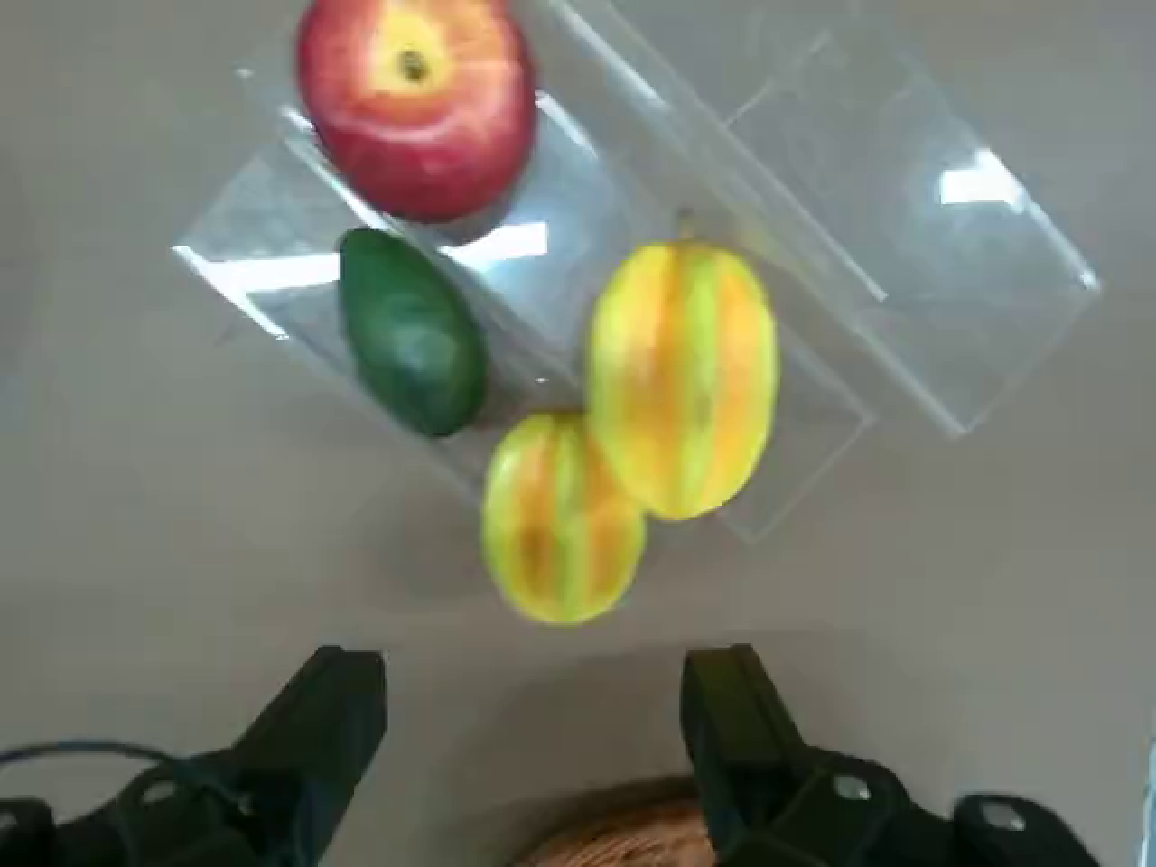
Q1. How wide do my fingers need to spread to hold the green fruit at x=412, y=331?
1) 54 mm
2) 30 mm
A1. 1

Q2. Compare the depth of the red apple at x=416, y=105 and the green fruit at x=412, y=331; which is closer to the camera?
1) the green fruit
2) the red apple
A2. 2

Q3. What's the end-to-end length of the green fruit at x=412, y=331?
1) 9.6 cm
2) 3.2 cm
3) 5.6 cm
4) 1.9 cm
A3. 1

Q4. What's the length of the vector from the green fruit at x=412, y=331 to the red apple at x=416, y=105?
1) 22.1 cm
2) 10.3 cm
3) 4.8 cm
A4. 2

